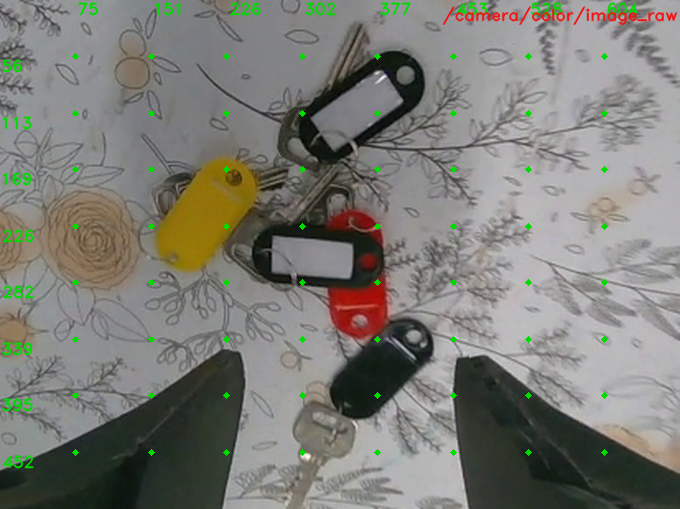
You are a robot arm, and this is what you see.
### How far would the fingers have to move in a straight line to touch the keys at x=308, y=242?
about 0.093 metres

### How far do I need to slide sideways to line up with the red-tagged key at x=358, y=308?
right 0.003 metres

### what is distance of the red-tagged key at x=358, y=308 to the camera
about 0.242 metres

